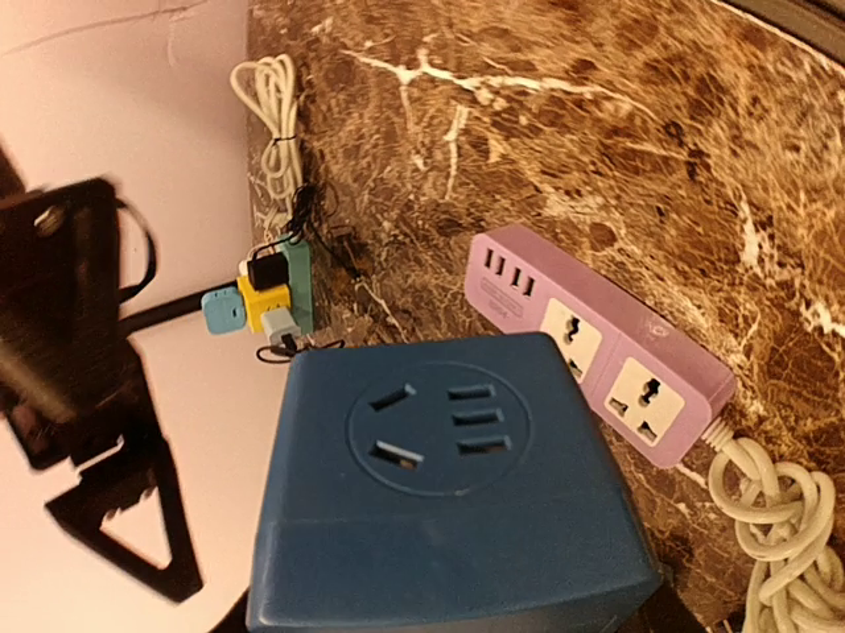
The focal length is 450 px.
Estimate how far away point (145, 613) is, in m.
0.503
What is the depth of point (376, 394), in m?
0.080
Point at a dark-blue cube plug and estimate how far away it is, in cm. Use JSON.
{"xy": [446, 493], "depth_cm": 6.3}
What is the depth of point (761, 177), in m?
0.135
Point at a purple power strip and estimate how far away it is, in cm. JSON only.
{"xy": [518, 271], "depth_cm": 23.4}
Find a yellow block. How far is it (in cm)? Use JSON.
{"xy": [277, 297], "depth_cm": 57.4}
